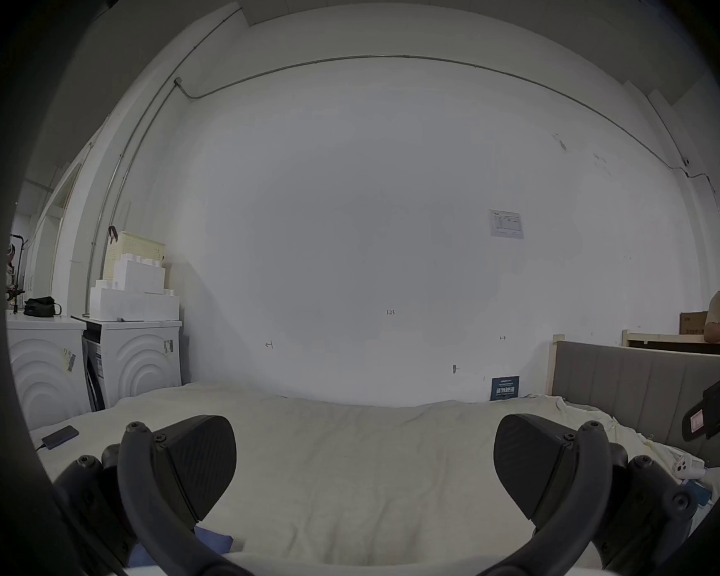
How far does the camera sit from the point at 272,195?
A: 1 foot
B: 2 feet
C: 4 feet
C: 4 feet
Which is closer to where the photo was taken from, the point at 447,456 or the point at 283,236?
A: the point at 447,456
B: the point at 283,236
A: the point at 447,456
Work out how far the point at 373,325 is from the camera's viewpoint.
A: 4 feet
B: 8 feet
A: 4 feet
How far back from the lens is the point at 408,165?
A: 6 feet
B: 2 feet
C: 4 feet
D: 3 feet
C: 4 feet
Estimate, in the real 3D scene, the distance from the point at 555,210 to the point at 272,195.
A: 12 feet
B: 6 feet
B: 6 feet
